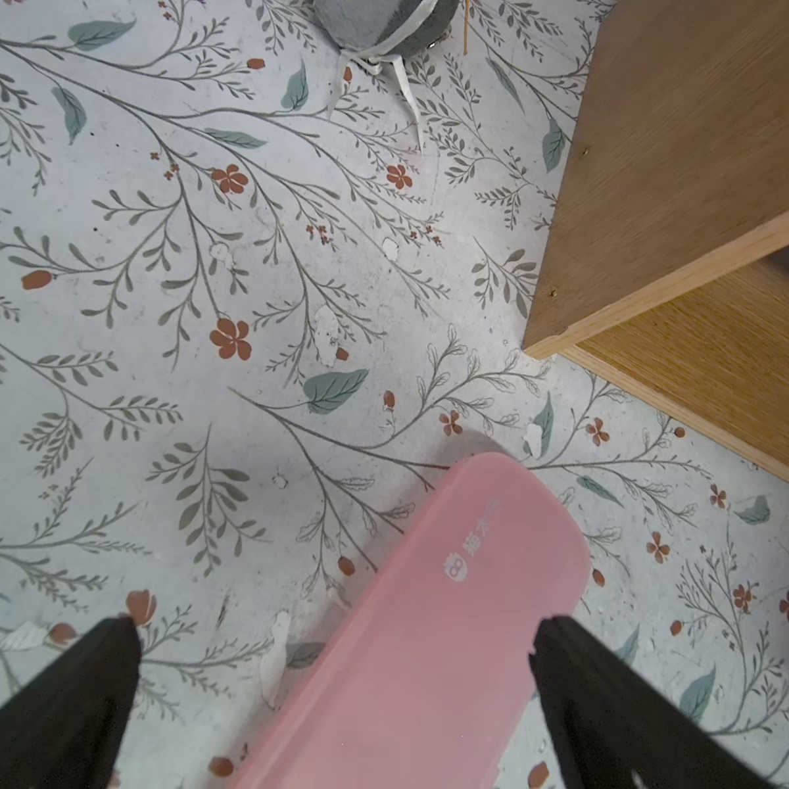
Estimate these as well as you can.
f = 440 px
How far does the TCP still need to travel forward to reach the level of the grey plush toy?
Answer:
200 millimeters.
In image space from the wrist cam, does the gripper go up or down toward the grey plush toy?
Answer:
Up.
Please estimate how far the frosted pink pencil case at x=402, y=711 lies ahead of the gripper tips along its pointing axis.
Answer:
39 millimeters.
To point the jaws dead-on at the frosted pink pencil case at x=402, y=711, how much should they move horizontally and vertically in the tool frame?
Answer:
21 millimeters to the right and 95 millimeters down.
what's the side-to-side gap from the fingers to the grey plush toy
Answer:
16 millimeters to the right.
